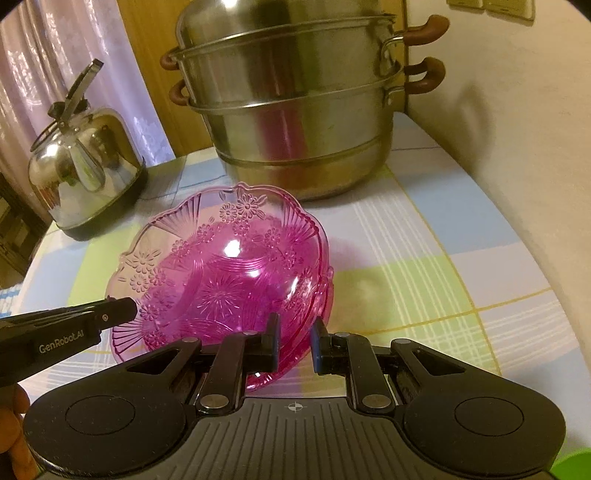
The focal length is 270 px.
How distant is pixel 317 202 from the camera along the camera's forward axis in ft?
1.178

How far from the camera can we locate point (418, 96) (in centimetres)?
44.4

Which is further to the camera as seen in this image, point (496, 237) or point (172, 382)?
point (496, 237)

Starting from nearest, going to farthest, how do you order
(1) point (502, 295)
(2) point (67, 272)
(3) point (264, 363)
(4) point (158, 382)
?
(4) point (158, 382)
(3) point (264, 363)
(1) point (502, 295)
(2) point (67, 272)

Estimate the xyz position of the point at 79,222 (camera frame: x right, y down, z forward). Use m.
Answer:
(-0.385, -0.060, 0.384)

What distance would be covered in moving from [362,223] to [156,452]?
314 mm

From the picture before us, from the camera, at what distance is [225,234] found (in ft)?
0.730

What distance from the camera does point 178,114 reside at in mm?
467

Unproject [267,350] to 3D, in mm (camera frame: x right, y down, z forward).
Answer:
(-9, 32, 90)

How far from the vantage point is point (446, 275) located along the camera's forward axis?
0.842 ft

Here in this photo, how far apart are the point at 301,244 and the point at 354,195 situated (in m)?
0.199

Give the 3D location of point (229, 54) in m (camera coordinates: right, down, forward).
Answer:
(-0.063, -0.199, 0.215)

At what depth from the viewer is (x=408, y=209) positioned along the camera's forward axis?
325mm

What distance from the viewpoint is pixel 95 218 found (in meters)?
0.393

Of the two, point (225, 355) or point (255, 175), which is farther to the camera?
point (255, 175)

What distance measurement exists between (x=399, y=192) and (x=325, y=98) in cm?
16.8

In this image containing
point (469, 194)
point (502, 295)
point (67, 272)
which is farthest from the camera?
point (67, 272)

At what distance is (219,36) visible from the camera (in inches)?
8.07

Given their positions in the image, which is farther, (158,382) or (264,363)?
(264,363)

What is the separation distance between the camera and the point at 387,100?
0.270m

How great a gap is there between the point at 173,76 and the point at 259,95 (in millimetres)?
303

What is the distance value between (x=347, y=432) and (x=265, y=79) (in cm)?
28.1

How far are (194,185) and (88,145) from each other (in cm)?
20.3
